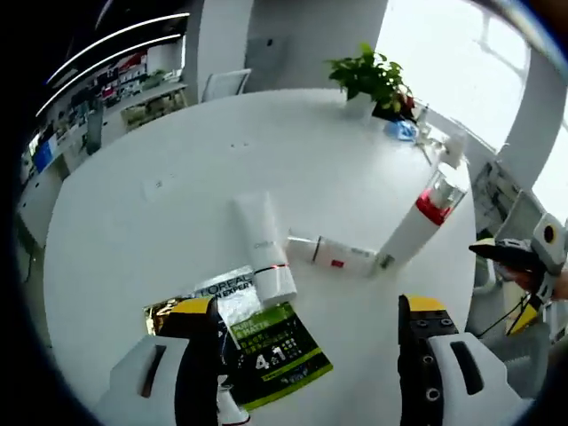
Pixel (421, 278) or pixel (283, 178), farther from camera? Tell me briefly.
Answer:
Of pixel (421, 278) and pixel (283, 178), the more distant from the viewpoint is pixel (283, 178).
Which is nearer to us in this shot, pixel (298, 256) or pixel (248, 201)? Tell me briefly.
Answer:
Out of pixel (298, 256) and pixel (248, 201), closest to the camera is pixel (298, 256).
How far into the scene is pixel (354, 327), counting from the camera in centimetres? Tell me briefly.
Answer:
The z-distance from the camera to pixel (354, 327) is 18.8 cm.
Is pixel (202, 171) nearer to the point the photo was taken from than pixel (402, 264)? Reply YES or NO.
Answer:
NO
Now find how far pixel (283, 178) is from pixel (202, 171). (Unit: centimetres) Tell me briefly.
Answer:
Taking depth into account, pixel (202, 171) and pixel (283, 178) are 17.0 cm apart.
